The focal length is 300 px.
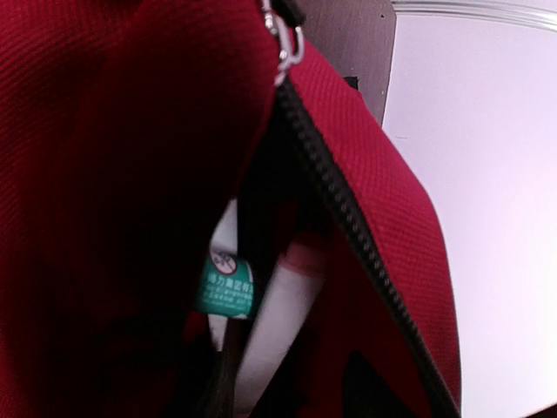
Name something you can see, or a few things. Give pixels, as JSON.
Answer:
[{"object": "green label", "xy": [227, 286]}, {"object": "bag", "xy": [121, 174]}, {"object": "white marker", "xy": [286, 326]}]

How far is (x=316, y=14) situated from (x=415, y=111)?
1.111ft

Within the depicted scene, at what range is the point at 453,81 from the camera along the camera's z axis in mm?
478

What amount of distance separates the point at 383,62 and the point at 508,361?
61.0 centimetres

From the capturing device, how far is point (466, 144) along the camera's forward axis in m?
0.467

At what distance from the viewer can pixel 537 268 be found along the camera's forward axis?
38.6cm

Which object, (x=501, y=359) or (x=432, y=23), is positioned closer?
(x=501, y=359)

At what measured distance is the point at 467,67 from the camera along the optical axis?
0.463m

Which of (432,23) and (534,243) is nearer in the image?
(534,243)

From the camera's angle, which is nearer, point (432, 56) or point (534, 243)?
point (534, 243)

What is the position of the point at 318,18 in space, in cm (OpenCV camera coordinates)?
(3.8, -19.9, 26.8)

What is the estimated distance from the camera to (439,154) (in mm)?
492

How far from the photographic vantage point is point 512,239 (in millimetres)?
417

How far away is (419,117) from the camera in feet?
1.683

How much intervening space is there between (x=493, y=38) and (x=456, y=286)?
0.506 meters

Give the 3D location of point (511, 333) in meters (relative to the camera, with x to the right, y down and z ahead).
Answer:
(0.423, 0.233, 0.398)

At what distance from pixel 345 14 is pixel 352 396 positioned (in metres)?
0.390

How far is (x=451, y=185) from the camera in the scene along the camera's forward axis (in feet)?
1.576
